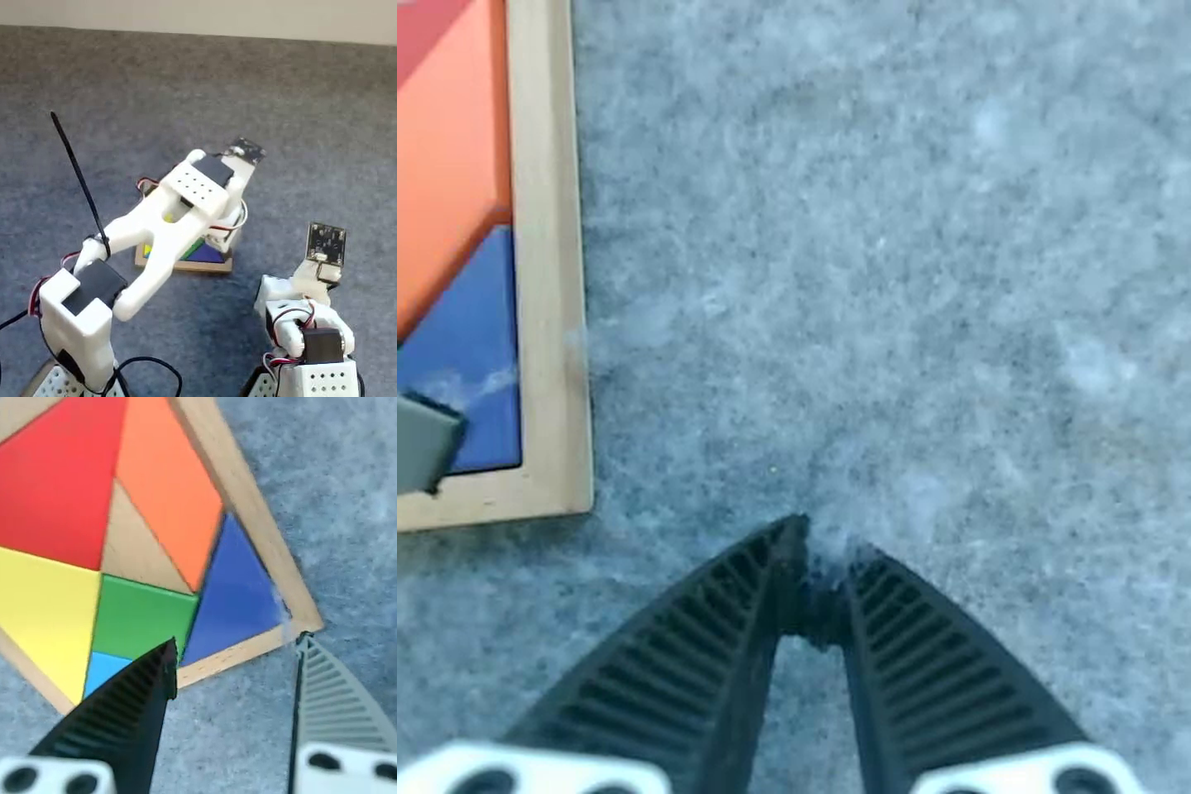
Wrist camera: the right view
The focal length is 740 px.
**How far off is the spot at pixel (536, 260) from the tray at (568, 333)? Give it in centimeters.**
Around 1.5 cm, point to point.

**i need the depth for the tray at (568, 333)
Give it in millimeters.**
Somewhere near 148 mm.

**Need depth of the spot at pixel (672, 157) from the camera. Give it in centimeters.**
Estimated at 15.4 cm.

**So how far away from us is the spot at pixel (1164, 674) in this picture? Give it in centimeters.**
Maybe 12.0 cm.

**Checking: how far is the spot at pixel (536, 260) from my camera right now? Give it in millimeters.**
About 150 mm.

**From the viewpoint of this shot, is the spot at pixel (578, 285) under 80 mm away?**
No

